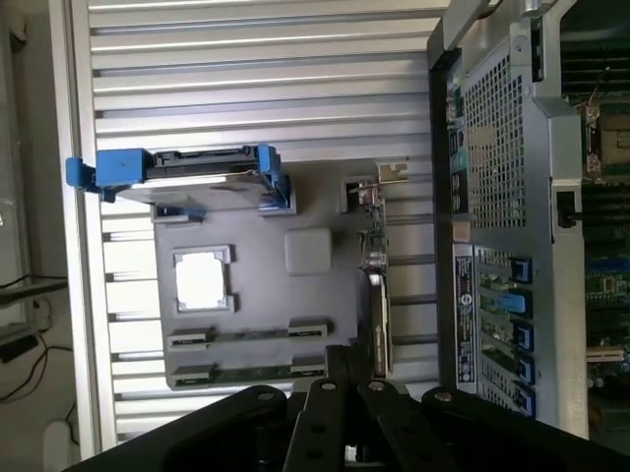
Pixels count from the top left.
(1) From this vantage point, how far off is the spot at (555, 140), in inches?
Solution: ~8.1 in
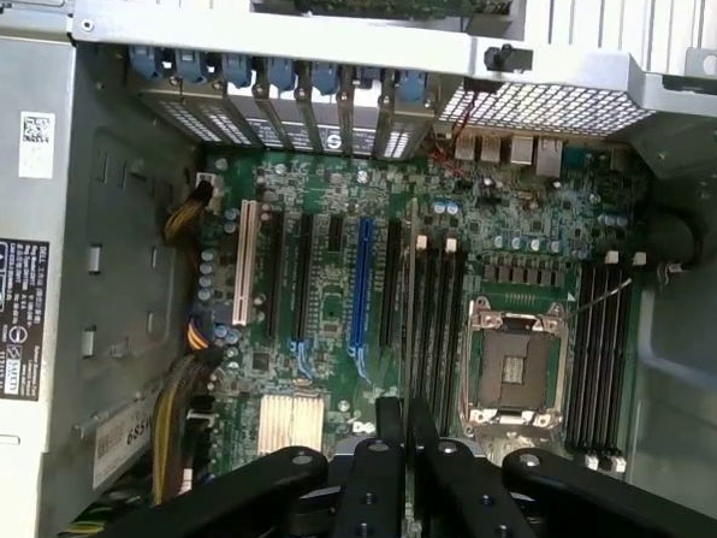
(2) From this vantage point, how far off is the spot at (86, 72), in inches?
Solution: ~7.7 in
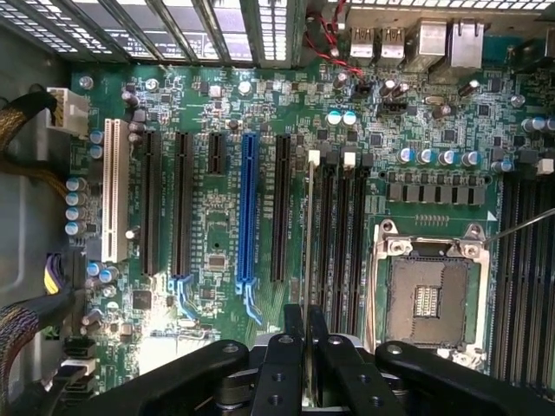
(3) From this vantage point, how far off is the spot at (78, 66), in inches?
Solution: ~8.4 in
